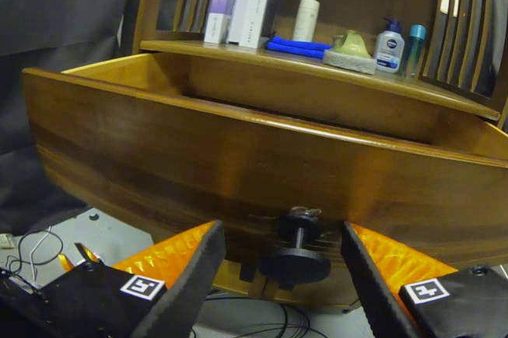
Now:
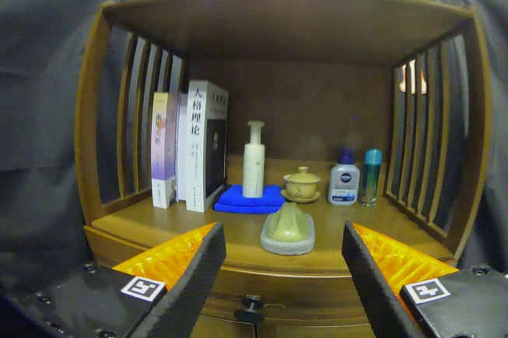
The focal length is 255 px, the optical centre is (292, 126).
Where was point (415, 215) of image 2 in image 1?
[455, 86]
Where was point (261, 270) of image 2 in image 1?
[325, 72]
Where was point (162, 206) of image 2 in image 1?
[213, 41]
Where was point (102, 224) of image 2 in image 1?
[153, 44]
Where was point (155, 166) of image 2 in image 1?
[217, 1]
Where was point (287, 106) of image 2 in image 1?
out of view
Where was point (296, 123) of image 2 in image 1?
out of view
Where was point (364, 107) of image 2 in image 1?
out of view
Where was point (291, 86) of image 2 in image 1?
out of view
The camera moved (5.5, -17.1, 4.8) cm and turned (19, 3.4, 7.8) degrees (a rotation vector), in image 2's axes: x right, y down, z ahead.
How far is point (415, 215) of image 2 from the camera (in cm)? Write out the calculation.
In image 1: (455, 86)
Lens distortion: too large to triangulate
Estimated depth ≈ 40.2 cm
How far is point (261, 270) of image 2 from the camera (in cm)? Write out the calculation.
In image 1: (325, 72)
Lens distortion: too large to triangulate
Estimated depth ≈ 25.4 cm
